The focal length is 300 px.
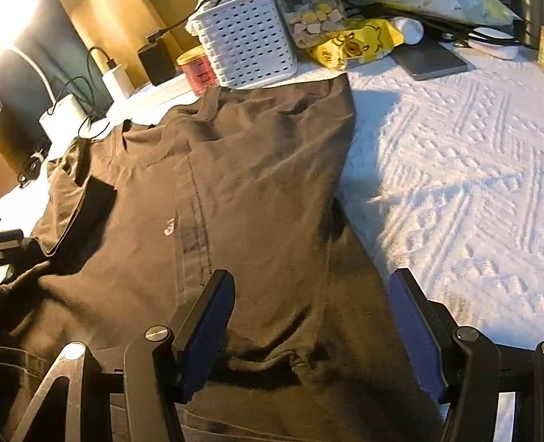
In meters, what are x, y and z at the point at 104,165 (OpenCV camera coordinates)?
(-0.216, -0.064, 0.339)

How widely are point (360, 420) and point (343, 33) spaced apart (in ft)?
1.110

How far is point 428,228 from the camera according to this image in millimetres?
153

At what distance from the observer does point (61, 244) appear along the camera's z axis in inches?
9.71

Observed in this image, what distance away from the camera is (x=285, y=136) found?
231mm

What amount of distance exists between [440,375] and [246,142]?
0.217 m

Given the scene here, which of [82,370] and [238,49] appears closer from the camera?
[82,370]

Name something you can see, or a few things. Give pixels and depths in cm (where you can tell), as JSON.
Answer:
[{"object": "white perforated basket", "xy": [245, 43], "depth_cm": 30.2}, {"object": "white worktop", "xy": [513, 192], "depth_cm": 14.1}, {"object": "clear jar", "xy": [310, 3]}]

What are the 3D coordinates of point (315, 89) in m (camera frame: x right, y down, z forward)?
(0.040, -0.126, 0.269)

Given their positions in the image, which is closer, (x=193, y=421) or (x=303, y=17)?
(x=193, y=421)

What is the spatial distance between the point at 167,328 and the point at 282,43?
1.059 ft

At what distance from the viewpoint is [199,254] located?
195 mm

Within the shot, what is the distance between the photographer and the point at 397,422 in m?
0.097

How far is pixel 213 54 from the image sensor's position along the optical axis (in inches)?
12.27

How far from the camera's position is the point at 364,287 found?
13.9cm

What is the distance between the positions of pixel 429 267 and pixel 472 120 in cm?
13.4

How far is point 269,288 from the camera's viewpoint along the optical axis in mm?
160

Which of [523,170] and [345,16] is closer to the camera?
[523,170]
